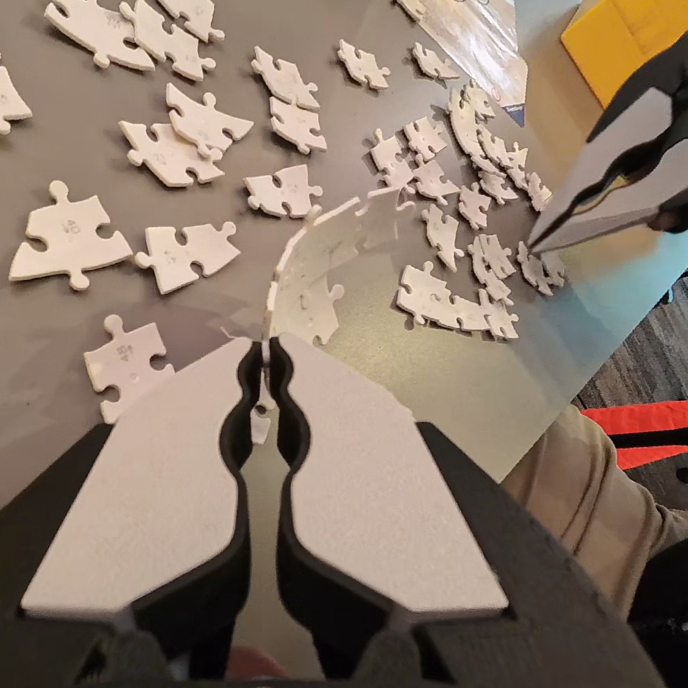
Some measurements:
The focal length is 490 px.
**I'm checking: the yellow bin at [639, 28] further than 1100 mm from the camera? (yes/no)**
no

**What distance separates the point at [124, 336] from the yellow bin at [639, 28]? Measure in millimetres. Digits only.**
637

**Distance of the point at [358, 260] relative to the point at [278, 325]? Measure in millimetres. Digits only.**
102

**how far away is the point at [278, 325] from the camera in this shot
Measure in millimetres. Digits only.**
154

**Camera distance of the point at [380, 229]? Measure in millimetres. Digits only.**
191

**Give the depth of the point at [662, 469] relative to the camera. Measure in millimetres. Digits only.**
2303

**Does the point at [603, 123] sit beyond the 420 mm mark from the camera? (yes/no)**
no

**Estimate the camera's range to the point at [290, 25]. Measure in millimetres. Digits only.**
275

